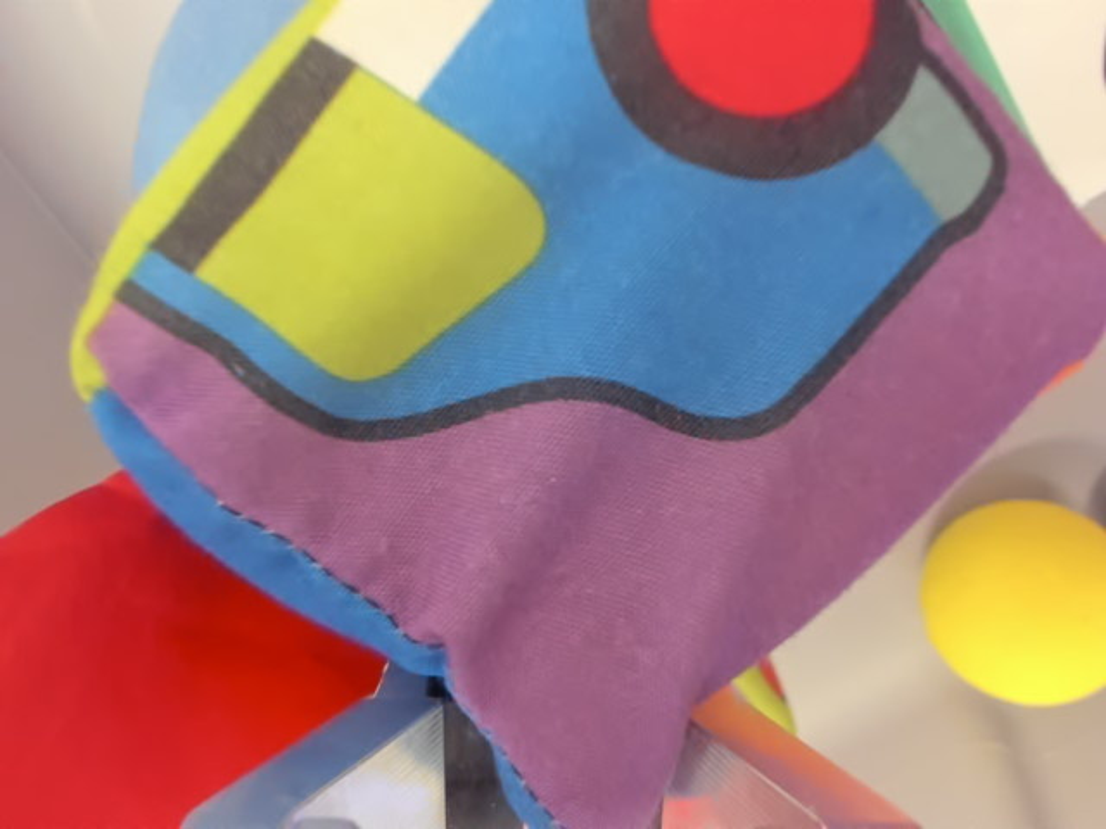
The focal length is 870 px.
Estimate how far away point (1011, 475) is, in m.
0.290
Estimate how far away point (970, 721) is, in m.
0.315
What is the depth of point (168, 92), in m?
0.257
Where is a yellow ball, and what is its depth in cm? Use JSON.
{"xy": [1017, 600], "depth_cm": 25.3}
